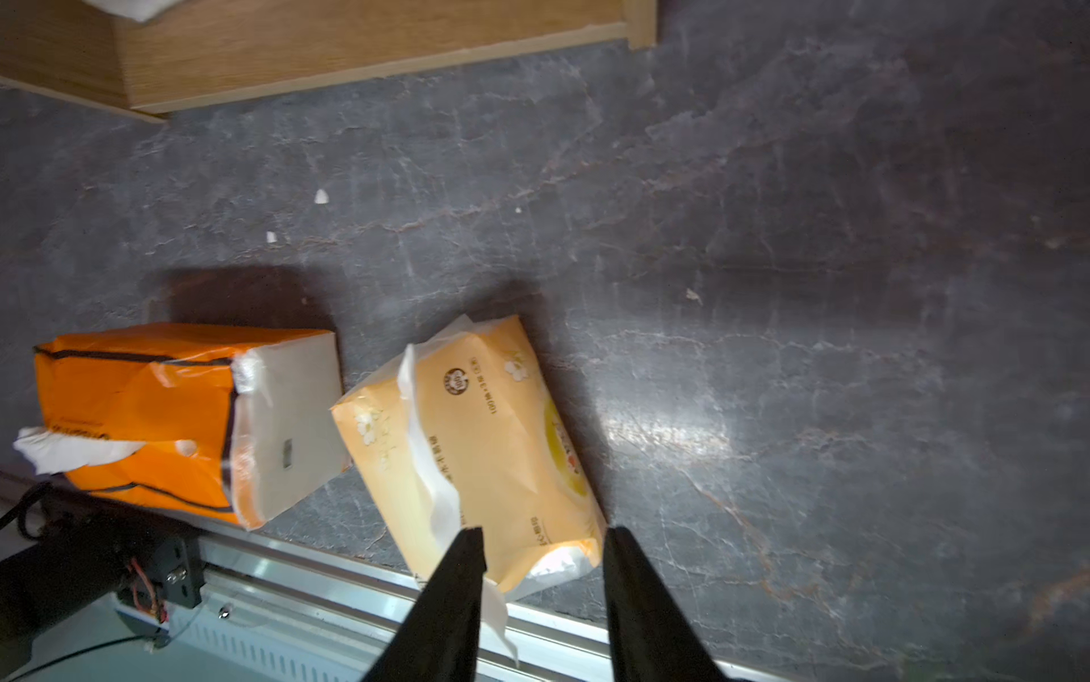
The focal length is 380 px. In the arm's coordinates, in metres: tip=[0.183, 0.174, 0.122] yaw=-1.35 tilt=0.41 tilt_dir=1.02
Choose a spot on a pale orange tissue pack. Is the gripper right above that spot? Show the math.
Pale orange tissue pack: pixel (497, 441)
Spot straight below the gripper: (605, 397)
Gap right in the picture: about -0.039 m
Gap up in the picture: about -0.006 m
Picture right, in the arm's axes = (cos(yaw), sin(yaw)) = (cos(-1.35), sin(-1.35)) = (0.219, -0.976)
Picture up, in the arm's axes = (-sin(yaw), cos(yaw)) = (0.976, 0.219)
Move = gap right * picture right + gap up * picture up = -0.039 * (0.219, -0.976) + (-0.006) * (0.976, 0.219) = (-0.014, 0.037) m
Target = tip + move = (0.183, 0.174) + (-0.014, 0.037) = (0.169, 0.211) m
Length of the move = sqrt((-0.014)^2 + 0.037^2) = 0.040 m
Lined up (within 0.02 m)? 0.040 >= 0.02, so no
